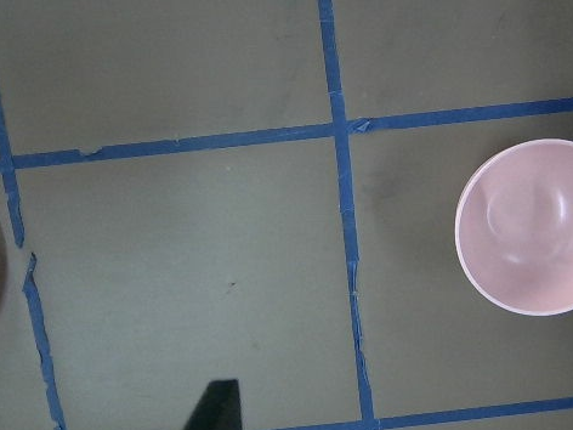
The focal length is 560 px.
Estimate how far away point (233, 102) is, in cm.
40.3
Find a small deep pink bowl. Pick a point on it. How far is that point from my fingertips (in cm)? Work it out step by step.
Where the fingertips would meet: at (408, 389), depth ≈ 16.0 cm
Small deep pink bowl: at (546, 211), depth ≈ 42.4 cm
Ahead = object depth - fingertip depth = 42.4 - 16.0 = 26.4 cm
Right of the fingertips ≈ 12.4 cm
Down from the fingertips ≈ -3.9 cm
Total distance = √(ahead² + right² + down²) = √(26.4² + 12.4² + (-3.9)²) = 29.4 cm
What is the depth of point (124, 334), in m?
0.429
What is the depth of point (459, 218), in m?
0.390
